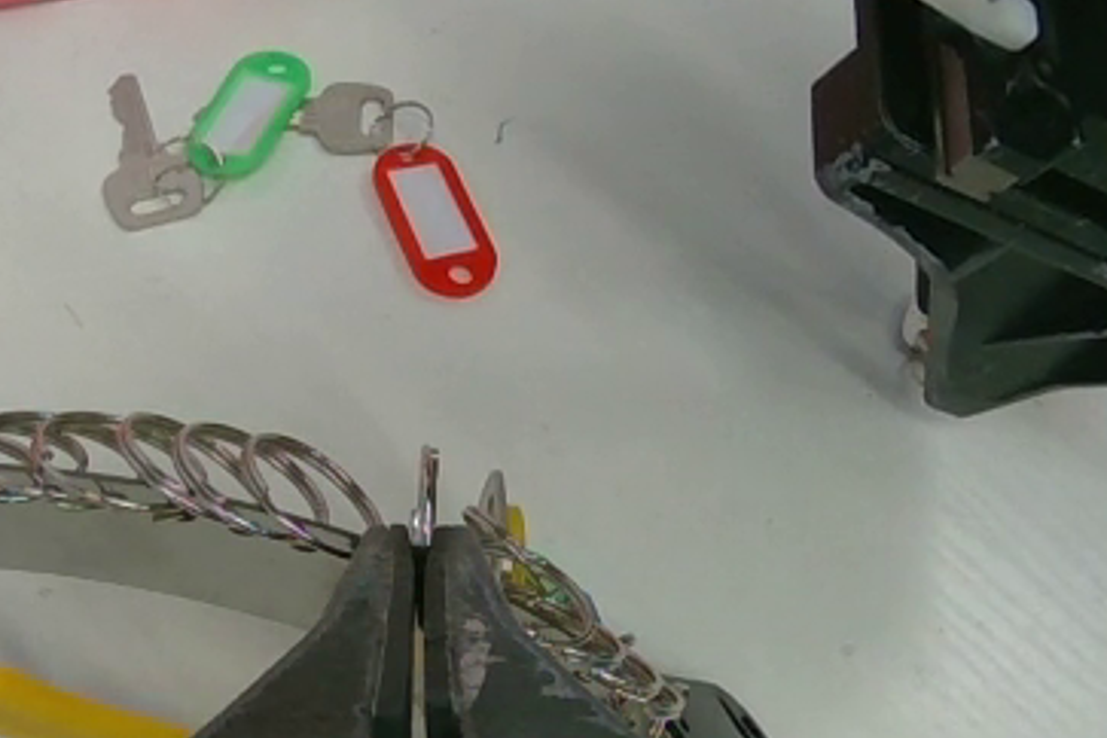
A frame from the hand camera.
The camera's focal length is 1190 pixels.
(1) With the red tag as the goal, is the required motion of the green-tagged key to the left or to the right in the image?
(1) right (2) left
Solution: 1
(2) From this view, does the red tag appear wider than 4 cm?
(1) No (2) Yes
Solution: 1
